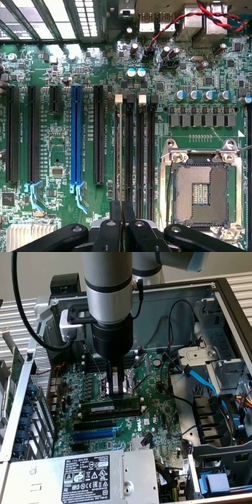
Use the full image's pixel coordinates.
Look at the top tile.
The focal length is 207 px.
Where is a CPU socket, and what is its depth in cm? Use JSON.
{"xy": [200, 191], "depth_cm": 19.2}
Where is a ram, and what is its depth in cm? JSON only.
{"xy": [118, 147], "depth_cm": 19.4}
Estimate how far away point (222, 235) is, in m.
0.187
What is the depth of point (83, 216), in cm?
19.5
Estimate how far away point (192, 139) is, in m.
0.194
